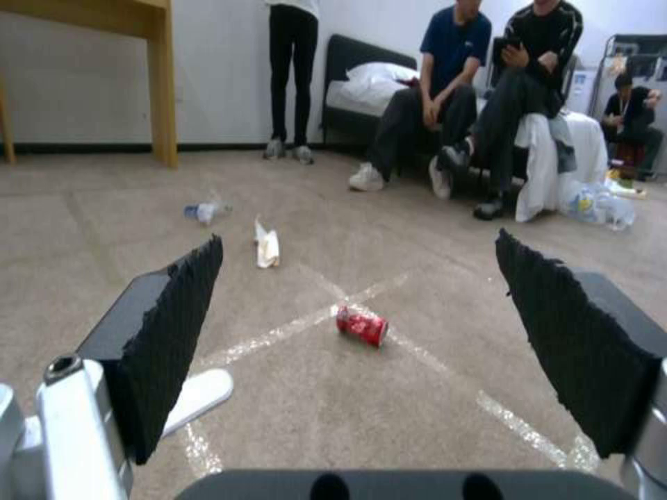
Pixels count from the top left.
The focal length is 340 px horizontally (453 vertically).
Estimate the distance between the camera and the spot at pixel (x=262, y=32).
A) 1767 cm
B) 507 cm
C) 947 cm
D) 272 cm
D
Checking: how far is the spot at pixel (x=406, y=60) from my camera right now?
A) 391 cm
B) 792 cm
A
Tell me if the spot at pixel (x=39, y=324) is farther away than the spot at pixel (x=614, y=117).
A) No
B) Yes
A
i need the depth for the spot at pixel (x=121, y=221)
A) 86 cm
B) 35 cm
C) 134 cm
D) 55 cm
C
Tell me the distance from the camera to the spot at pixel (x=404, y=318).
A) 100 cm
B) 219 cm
A
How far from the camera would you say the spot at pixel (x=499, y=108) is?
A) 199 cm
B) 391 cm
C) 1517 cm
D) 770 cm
A
